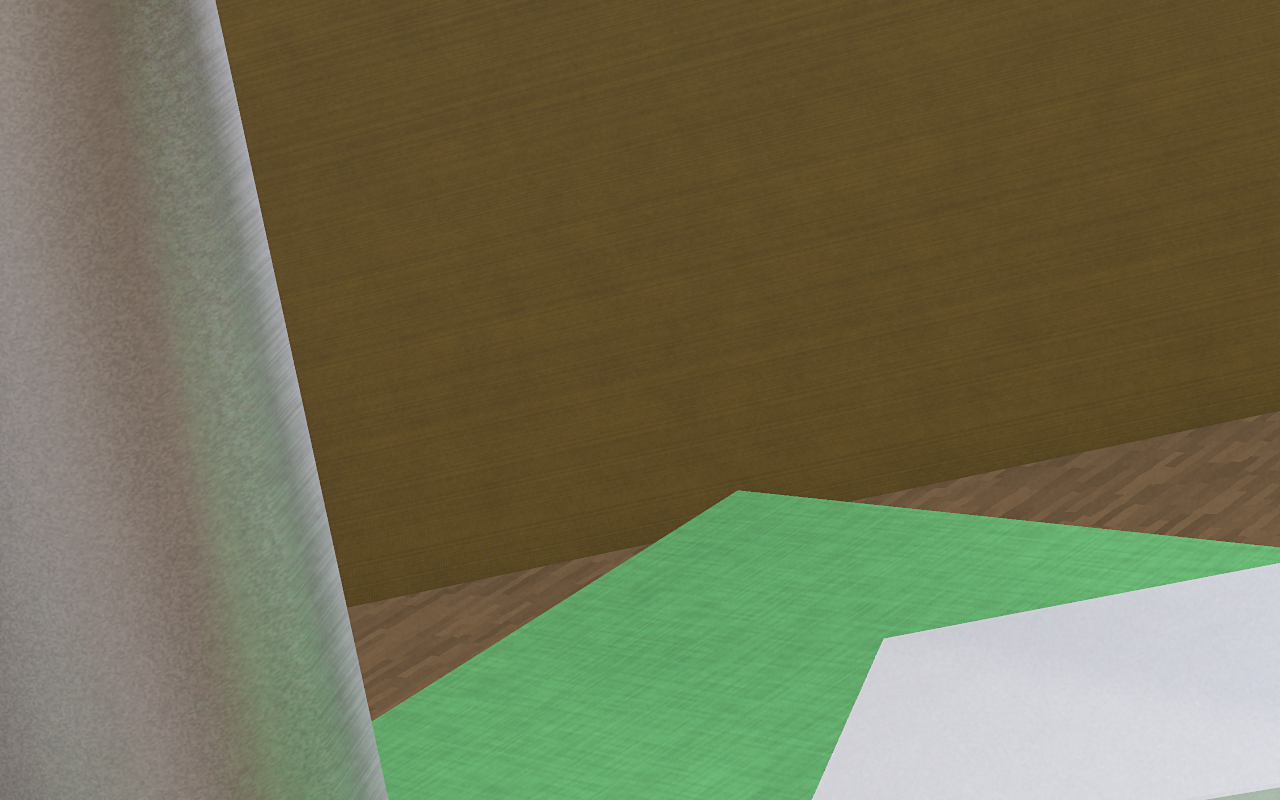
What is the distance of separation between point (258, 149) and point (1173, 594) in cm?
302.7

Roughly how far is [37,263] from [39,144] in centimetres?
1.6

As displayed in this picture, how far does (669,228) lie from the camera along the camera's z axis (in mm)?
3837

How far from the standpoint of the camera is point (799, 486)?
3920mm

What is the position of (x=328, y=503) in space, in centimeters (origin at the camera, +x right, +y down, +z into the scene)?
(-36.9, 12.3, 408.7)

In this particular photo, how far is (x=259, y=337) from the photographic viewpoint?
49.0 cm

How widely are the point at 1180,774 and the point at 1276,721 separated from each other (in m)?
0.031

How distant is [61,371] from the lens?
46.5 centimetres

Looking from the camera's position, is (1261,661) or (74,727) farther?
(1261,661)

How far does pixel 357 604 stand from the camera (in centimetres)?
413.1

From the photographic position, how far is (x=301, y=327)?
13.136 feet

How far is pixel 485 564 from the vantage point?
4.064 meters

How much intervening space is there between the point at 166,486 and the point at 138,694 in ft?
0.099

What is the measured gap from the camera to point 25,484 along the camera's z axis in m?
0.468

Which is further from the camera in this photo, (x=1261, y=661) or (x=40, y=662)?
(x=1261, y=661)

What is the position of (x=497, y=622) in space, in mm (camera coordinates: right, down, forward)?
(-162, 253, 3923)

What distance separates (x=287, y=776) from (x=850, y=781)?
45.3cm

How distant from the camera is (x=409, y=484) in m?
4.049

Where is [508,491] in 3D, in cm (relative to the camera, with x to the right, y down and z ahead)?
(-15.3, 10.7, 401.8)

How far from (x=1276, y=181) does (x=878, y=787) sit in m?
2.800
